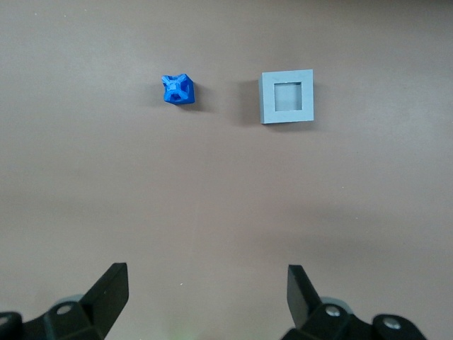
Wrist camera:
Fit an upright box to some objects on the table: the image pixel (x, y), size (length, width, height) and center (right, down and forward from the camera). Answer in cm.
- small blue plastic object: [179, 89], [4.9, 4.8, 8.5], [-8.9, -15.0, 52.3] cm

